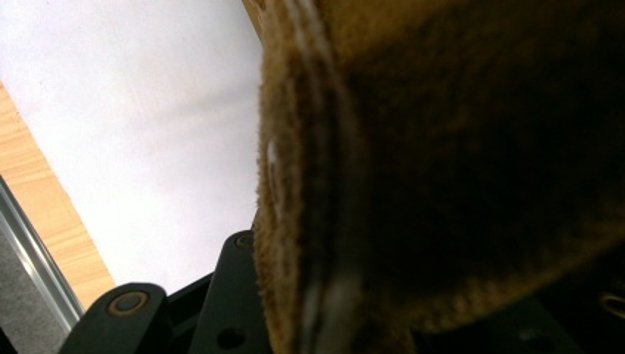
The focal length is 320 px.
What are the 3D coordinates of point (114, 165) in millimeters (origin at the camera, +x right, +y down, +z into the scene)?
(-108, -6, 175)

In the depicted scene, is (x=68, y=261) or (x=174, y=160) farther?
(x=68, y=261)

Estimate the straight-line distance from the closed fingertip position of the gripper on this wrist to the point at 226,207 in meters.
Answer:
0.09

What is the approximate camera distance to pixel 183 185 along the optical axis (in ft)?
0.58

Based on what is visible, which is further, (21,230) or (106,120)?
(21,230)

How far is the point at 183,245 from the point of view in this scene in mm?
188

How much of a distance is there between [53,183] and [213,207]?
10.5 centimetres

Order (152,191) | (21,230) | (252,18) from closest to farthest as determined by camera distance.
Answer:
(252,18) < (152,191) < (21,230)

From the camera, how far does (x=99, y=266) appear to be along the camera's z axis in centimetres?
21.0

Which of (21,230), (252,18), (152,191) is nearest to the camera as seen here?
(252,18)

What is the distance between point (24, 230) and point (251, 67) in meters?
0.19

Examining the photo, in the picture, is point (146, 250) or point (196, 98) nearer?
point (196, 98)

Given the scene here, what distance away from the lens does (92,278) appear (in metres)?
0.21

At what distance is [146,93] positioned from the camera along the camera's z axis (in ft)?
0.54

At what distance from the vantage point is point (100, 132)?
16.9 centimetres

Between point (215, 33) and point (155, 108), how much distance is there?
0.164 feet

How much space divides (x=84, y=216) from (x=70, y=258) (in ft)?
0.16

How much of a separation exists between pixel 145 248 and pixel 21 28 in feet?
0.42

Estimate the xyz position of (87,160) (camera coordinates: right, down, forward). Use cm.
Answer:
(-12.3, -0.9, 17.4)

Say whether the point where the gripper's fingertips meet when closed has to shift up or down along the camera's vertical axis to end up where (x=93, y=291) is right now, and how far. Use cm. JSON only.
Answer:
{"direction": "down", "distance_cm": 7.2}

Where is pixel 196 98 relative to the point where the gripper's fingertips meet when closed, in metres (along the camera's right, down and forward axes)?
(-0.070, -0.047, 0.052)

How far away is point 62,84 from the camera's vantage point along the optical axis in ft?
0.53

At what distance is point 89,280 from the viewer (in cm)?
21.4

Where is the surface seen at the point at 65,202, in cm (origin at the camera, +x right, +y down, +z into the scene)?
(-15.4, 1.7, 19.9)

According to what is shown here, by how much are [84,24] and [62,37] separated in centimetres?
1.4

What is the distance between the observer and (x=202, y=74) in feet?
0.53
